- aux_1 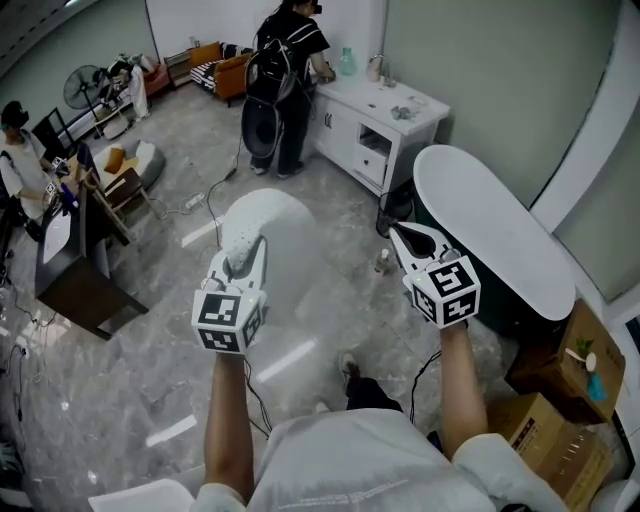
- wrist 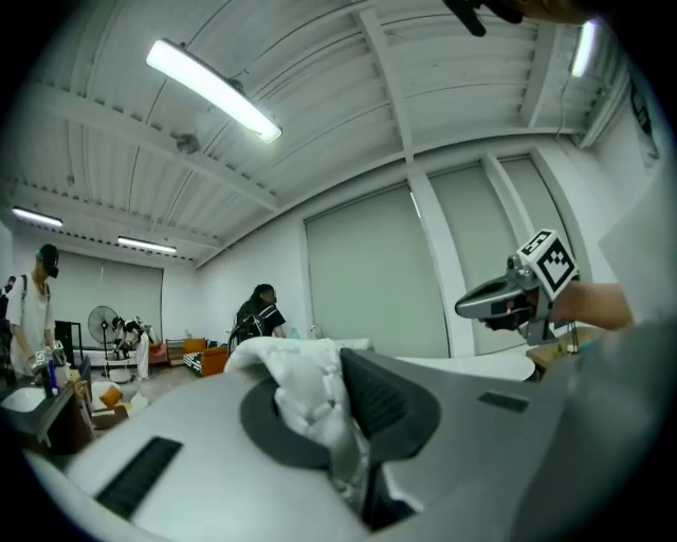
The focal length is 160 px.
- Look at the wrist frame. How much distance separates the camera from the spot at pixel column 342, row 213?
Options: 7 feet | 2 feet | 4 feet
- 7 feet
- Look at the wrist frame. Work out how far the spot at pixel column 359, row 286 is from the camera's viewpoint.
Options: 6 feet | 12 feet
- 6 feet
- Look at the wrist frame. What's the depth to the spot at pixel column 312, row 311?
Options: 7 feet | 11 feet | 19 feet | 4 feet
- 7 feet
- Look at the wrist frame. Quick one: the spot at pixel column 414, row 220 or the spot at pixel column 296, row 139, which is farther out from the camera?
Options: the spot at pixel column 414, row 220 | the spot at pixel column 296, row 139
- the spot at pixel column 414, row 220
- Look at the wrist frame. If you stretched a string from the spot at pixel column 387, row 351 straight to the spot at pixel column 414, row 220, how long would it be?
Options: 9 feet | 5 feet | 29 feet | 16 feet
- 5 feet
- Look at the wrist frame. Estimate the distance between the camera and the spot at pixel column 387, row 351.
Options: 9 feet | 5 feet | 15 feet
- 5 feet
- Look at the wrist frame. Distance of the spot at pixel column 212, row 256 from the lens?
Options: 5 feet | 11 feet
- 11 feet
